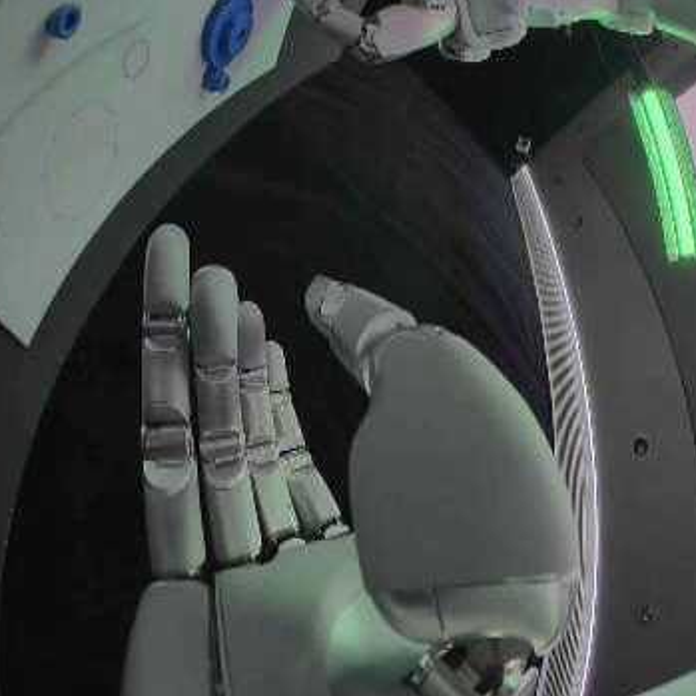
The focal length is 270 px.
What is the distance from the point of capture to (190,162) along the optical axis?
0.252 metres

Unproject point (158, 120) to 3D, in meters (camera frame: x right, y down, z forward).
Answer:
(-0.152, -0.152, 0.159)

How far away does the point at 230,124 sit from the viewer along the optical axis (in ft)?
0.973

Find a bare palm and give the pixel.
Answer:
(278,599)

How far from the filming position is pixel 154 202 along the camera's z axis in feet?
0.722

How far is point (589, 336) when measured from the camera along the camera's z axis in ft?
4.771

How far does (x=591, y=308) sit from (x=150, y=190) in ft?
7.739

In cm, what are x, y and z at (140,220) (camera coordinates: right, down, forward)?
(-20.4, -10.6, 21.0)

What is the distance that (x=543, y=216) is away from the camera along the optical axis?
6.939ft

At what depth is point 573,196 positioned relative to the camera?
182.5 centimetres

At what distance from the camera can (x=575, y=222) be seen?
1.768 m

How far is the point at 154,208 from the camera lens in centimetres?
22.7

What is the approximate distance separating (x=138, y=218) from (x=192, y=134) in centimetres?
8.8
